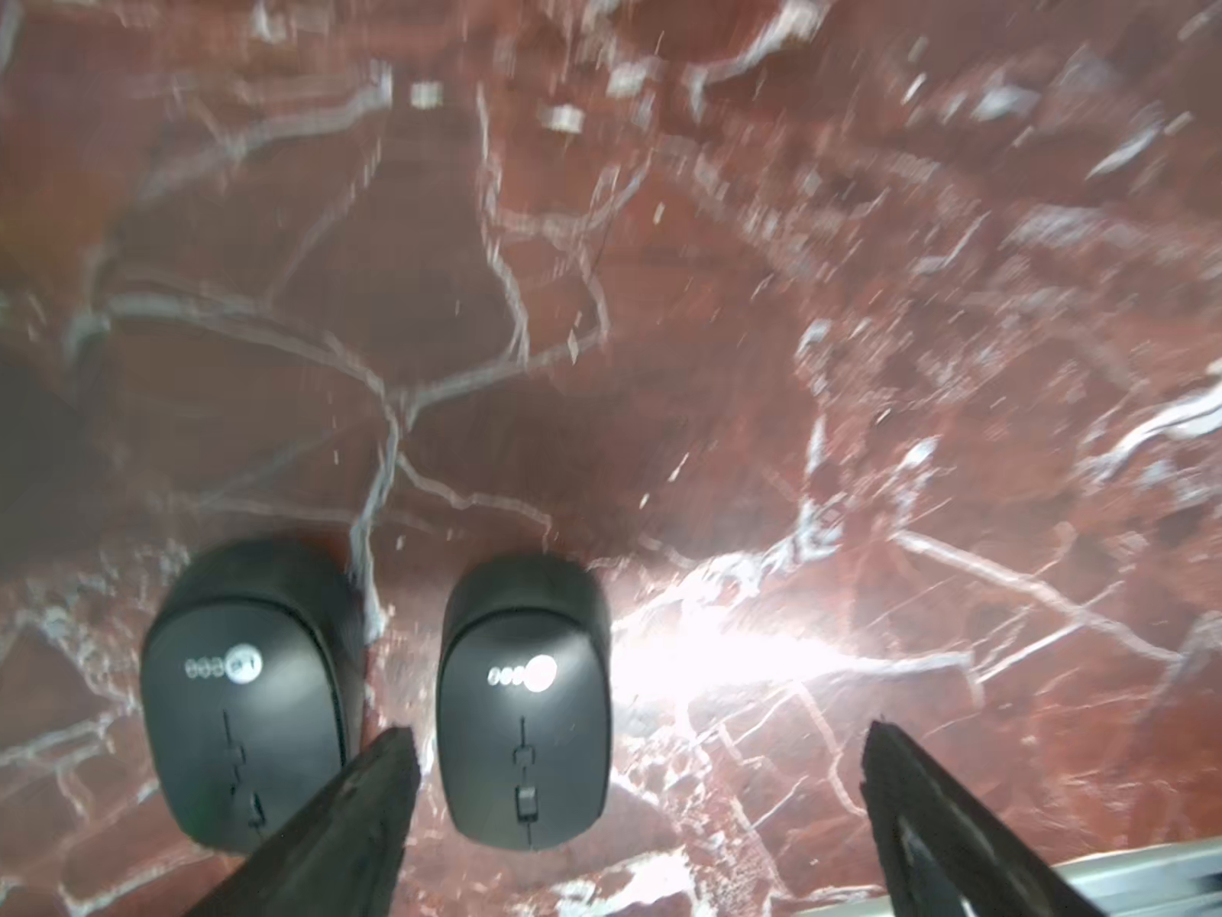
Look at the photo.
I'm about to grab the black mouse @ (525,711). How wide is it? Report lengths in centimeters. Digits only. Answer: 5.7
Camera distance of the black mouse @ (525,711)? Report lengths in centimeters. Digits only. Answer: 16.8
